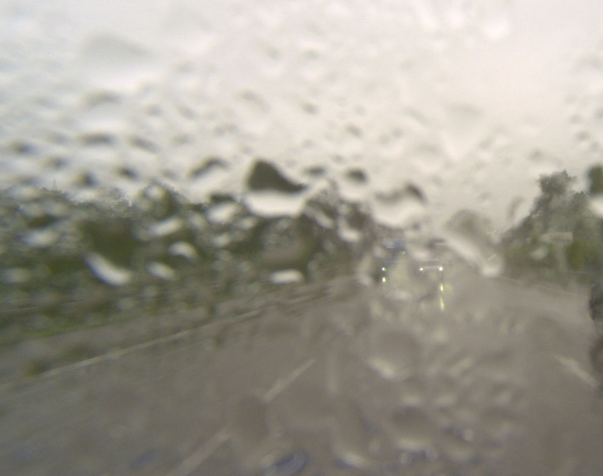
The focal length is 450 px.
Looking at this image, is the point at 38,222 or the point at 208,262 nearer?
the point at 208,262

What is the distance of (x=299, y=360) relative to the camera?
7.87 metres

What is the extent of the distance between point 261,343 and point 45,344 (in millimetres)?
5446

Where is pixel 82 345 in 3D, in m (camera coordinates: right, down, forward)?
(-4.51, 2.45, 11.54)

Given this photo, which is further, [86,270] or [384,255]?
[384,255]

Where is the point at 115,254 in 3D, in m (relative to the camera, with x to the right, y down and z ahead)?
(-7.53, 0.82, 22.73)

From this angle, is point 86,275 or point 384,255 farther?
point 384,255

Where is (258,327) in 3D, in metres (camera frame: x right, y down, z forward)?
(-0.95, 2.45, 12.88)

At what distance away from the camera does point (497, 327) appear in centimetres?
960

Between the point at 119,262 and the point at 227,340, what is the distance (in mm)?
13052

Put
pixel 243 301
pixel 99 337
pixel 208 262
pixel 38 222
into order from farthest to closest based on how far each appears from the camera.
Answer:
pixel 38 222, pixel 208 262, pixel 243 301, pixel 99 337

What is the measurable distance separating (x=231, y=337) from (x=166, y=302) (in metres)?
7.67

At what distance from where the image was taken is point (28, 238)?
83.9m

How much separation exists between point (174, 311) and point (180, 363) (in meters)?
9.97

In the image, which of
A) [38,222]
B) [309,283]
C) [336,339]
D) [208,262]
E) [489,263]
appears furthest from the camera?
[38,222]

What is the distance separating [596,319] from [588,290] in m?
0.57

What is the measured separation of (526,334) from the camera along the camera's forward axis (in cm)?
844

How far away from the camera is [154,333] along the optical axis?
13022 millimetres

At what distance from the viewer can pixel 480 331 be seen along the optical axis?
30.4ft

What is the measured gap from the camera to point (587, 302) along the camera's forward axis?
24.1 ft

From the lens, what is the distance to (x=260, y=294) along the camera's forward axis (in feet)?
83.5

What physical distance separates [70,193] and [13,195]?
7.34 m

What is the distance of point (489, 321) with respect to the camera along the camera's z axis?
10.5 m
